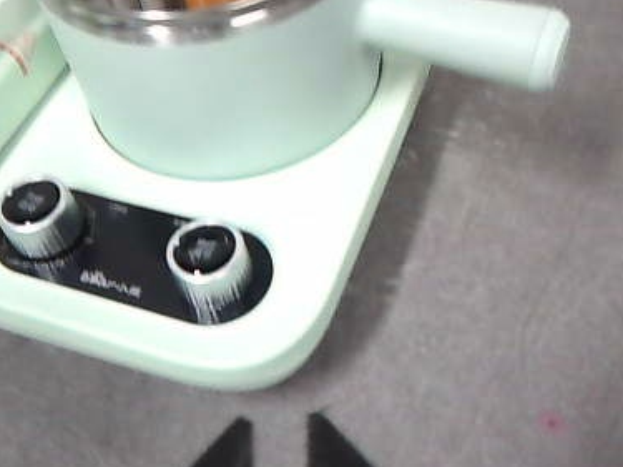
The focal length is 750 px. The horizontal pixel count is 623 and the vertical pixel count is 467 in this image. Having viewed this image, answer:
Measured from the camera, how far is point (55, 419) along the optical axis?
0.34 m

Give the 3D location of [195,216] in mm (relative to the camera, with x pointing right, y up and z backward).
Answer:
(-53, 8, -341)

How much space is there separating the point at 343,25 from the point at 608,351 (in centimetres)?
18.6

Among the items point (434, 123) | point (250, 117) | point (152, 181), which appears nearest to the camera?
point (250, 117)

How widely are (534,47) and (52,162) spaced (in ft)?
0.75

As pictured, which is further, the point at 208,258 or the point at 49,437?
the point at 49,437

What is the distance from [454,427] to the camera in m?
0.33

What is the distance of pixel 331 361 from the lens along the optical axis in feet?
1.16

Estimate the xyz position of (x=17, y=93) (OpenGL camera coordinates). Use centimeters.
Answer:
(-14.8, 7.0, -37.4)

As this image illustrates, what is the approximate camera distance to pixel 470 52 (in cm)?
30.8

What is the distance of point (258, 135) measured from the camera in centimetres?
33.2

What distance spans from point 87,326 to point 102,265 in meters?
0.03

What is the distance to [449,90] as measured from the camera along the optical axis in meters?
0.46

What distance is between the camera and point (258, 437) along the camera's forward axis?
0.33 m

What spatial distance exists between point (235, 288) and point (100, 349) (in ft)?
0.21

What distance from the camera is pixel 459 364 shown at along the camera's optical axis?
346 millimetres

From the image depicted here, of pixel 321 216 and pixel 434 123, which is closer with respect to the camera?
pixel 321 216
